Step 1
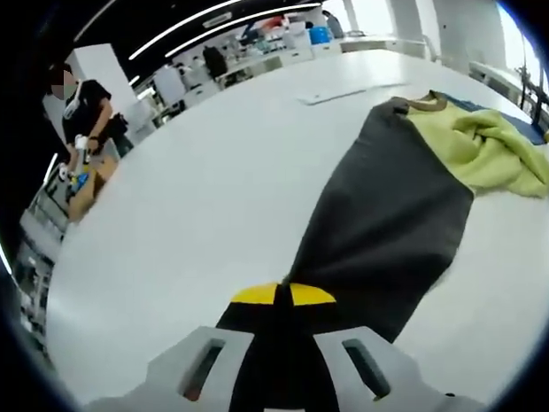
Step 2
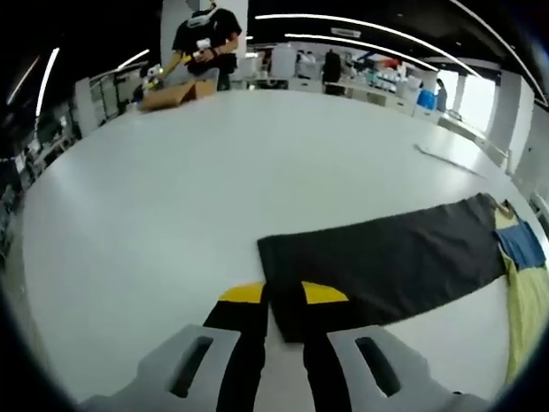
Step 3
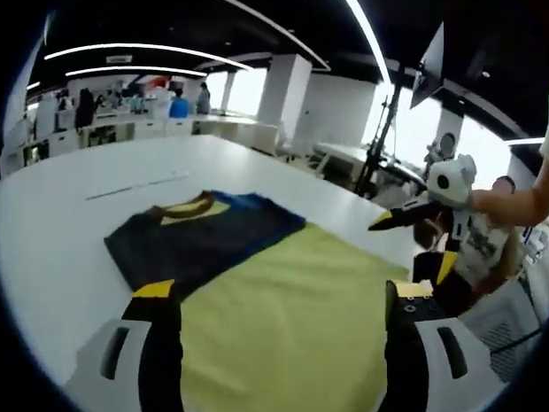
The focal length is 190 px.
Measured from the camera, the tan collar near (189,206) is 33 centimeters away.
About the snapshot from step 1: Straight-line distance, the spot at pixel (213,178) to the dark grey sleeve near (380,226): 21 centimeters.
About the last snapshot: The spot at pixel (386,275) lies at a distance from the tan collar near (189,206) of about 38 centimeters.
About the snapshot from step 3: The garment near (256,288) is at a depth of 21 centimeters.
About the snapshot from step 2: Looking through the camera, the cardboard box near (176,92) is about 64 centimeters away.
